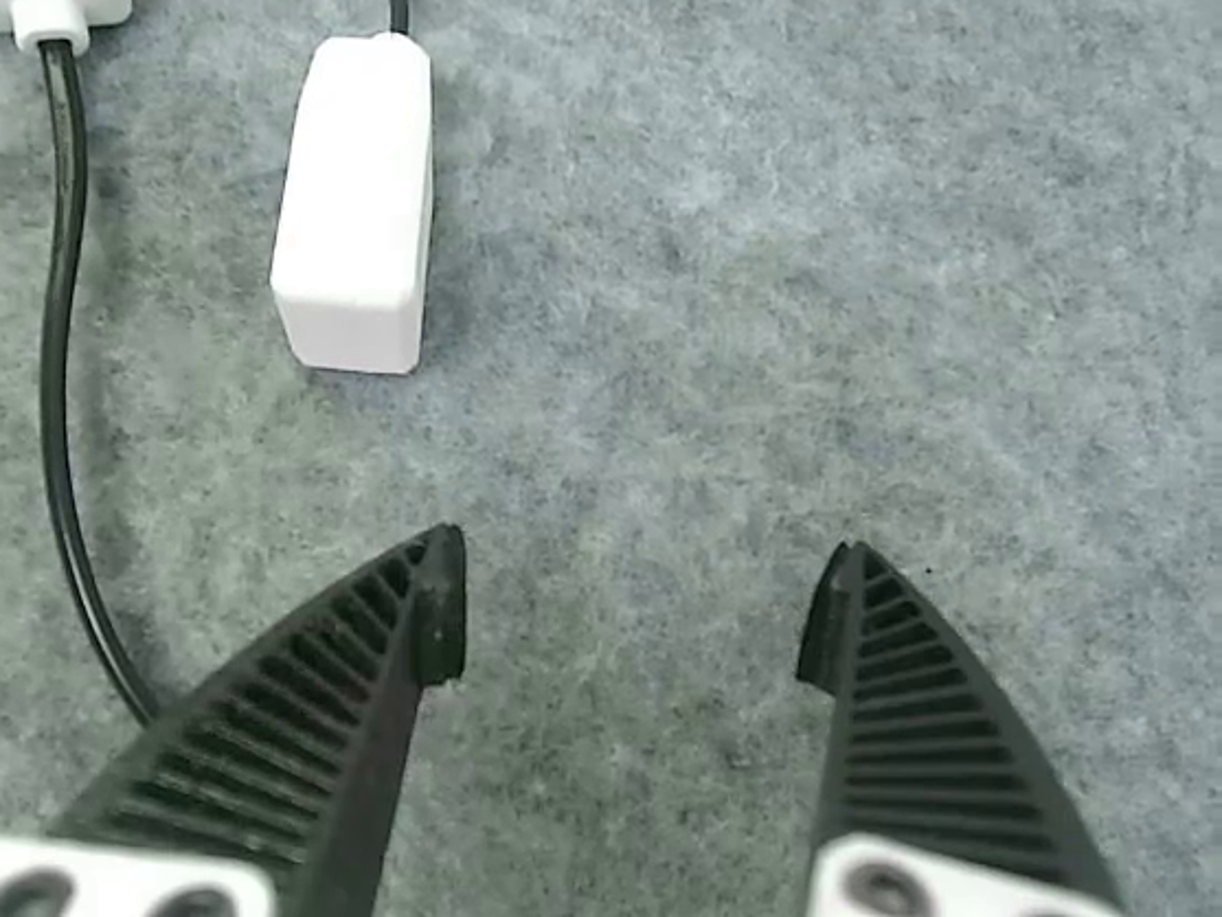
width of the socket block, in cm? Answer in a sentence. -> The true width of the socket block is 2.3 cm.
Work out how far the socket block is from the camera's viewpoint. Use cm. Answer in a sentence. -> The distance from the camera to the socket block is 15.3 cm.
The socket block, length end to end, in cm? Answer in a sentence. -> In the real world, the longest dimension of the socket block is about 5.6 cm.
